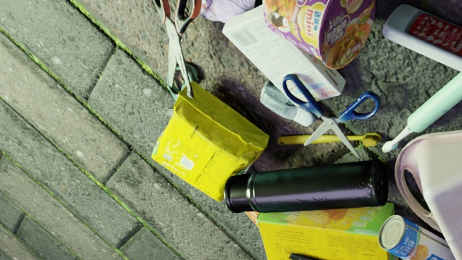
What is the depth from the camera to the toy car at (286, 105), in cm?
96.1
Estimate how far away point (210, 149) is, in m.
1.057
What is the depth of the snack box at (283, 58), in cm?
87.4
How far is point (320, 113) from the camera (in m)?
0.900
